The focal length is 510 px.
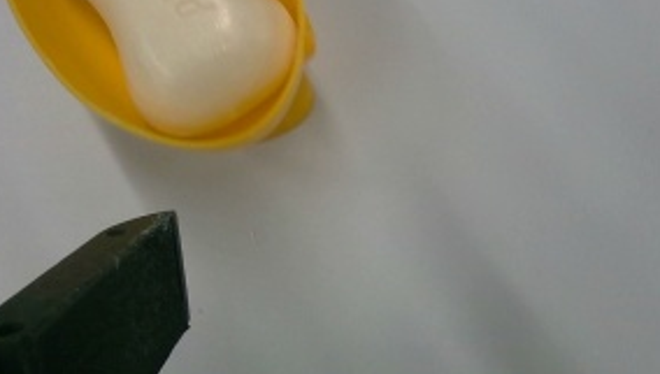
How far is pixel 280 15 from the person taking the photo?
14.2cm

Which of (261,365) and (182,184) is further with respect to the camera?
(182,184)

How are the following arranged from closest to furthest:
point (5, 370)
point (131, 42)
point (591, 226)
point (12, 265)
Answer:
point (5, 370) → point (131, 42) → point (591, 226) → point (12, 265)

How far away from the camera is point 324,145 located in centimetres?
18.4

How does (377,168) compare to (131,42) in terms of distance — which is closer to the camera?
(131,42)

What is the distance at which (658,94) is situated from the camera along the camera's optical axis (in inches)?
6.85

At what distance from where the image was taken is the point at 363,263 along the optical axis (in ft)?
0.561

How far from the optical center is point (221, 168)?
18.6 centimetres

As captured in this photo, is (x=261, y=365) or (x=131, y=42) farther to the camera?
(x=261, y=365)

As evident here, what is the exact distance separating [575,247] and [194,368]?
5.23 inches

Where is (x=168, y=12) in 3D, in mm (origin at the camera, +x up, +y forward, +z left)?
(46, 139, 42)

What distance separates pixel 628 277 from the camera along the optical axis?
0.158 m

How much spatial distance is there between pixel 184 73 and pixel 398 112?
0.079 metres

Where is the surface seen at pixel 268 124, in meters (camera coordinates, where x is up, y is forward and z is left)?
(0.017, 0.143, 0.016)

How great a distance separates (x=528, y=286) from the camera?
0.531 feet

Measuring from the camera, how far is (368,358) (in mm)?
162

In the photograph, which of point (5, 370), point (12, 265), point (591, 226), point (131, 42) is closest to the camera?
point (5, 370)

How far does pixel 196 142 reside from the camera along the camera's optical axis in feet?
0.472

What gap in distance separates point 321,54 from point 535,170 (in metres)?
0.090

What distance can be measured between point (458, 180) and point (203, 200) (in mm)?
90

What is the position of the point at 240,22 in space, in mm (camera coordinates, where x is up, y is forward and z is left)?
(44, 137, 23)

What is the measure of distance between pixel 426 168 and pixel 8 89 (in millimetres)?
160

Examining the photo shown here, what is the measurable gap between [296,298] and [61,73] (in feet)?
0.309
